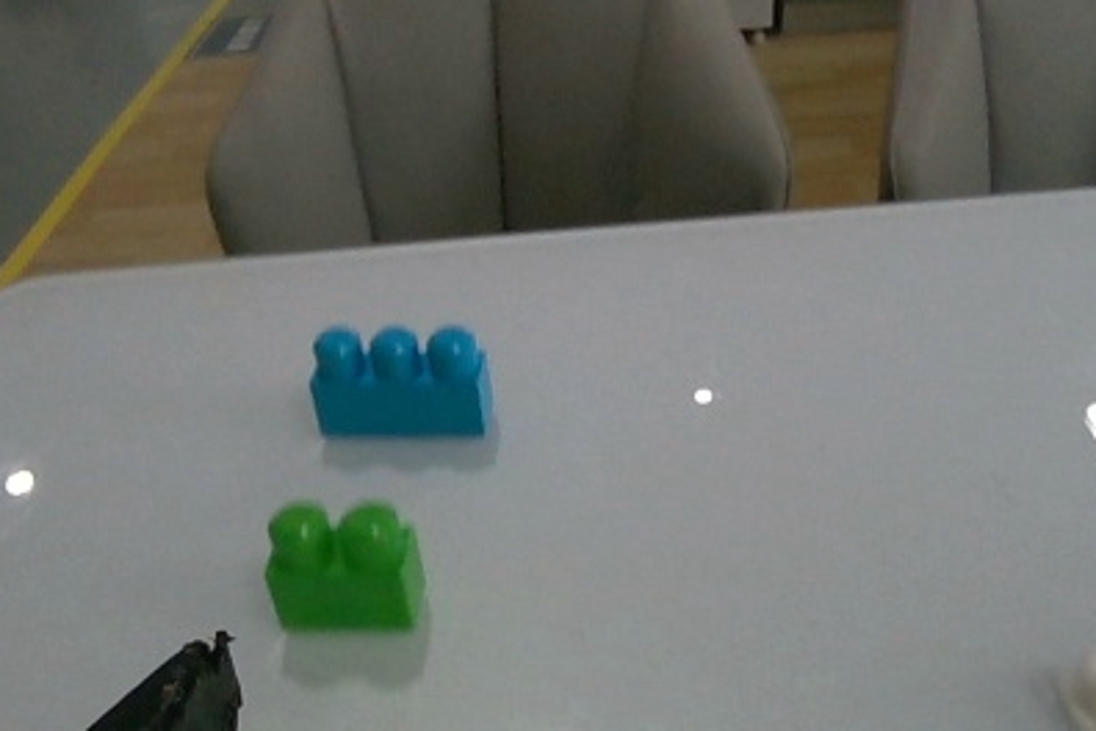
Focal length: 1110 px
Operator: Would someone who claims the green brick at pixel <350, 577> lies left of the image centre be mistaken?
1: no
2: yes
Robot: 1
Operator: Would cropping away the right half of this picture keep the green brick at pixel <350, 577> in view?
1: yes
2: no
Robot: 1
